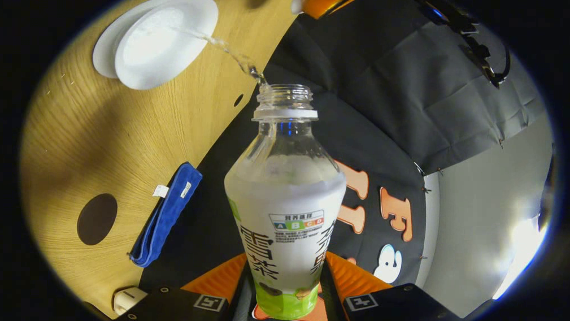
Q1. How far back from the lens is the surface at (199, 218)? A rough figure will do.
A1. 420 mm

Q2. Estimate the camera's range to the surface at (281, 51). A rough figure will do.
A2. 589 mm

Q3. How far away does the surface at (303, 169) sit from the point where this was shot? A rough figure will do.
A3. 67 mm

